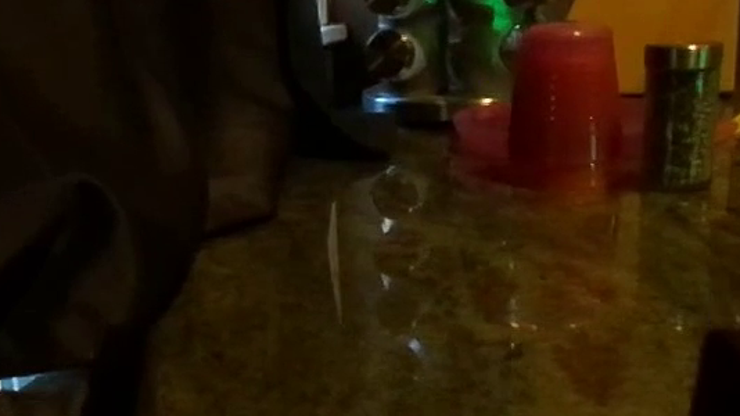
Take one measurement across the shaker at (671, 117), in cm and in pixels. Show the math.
Physical size ≈ 4.1 cm
Edges: (645, 117), (715, 118)
Size in the image = sqrt((715 - 645)^2 + (118 - 117)^2) = 70 px
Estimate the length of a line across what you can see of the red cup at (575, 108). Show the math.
Physical size ≈ 7.1 cm
Edges: (510, 106), (622, 110)
Size in the image = sqrt((622 - 510)^2 + (110 - 106)^2) = 112 px
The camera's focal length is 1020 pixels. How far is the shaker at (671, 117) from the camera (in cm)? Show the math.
Depth = focal length * physical size / size in the image = 1020 * 4.1 / 70 = 59.7 cm
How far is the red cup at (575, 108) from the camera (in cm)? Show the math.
Depth = focal length * physical size / size in the image = 1020 * 7.1 / 112 = 64.7 cm
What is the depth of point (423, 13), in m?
0.92
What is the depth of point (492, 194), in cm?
66.5
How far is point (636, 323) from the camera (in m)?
0.43
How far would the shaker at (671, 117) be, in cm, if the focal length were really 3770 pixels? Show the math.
Depth = focal length * physical size / size in the image = 3770 * 4.1 / 70 = 220.8 cm
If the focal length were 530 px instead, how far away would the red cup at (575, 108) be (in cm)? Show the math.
Depth = focal length * physical size / size in the image = 530 * 7.1 / 112 = 33.6 cm
